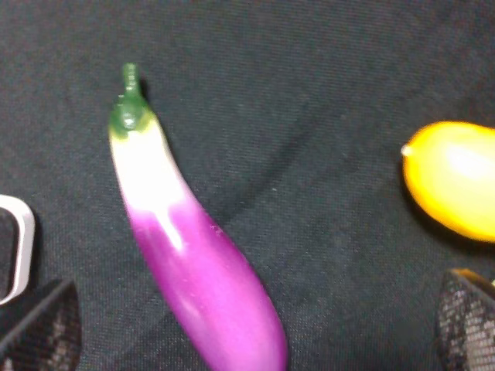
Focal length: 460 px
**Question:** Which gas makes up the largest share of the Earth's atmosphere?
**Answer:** Nitrogen

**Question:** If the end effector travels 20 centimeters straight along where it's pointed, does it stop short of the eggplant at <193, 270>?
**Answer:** no

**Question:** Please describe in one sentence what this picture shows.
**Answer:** A glossy purple and white eggplant with a green stem lies on a dark cloth-like surface, with a rounded yellow object partly visible at the right and a white-rimmed object partly visible at the left.

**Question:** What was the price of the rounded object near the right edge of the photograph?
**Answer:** The price cannot be determined from the photograph.

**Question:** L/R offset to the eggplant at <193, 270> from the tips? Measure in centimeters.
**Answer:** left 3.1 centimeters

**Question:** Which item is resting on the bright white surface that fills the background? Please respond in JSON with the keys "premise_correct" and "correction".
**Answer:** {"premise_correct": false, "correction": "The background surface is dark, nearly black, rather than bright white; an eggplant is resting on it."}

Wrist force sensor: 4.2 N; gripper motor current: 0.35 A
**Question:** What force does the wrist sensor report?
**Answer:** 4.2 N

